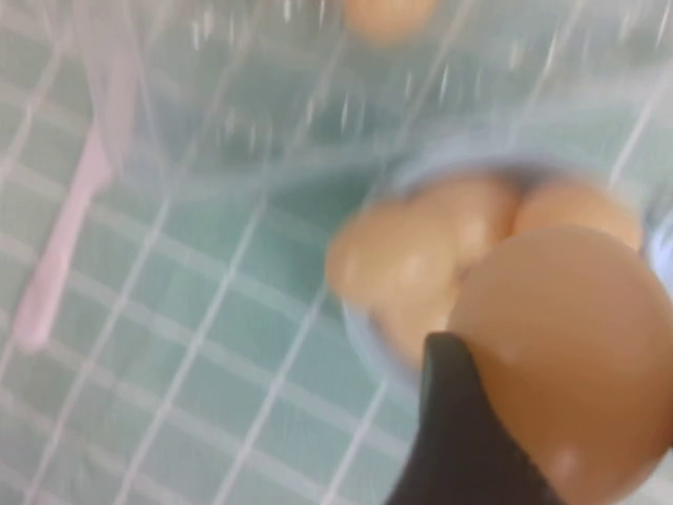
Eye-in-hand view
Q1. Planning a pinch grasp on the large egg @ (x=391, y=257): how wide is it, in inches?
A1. about 1.9 in

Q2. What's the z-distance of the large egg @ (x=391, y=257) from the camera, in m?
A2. about 0.233 m

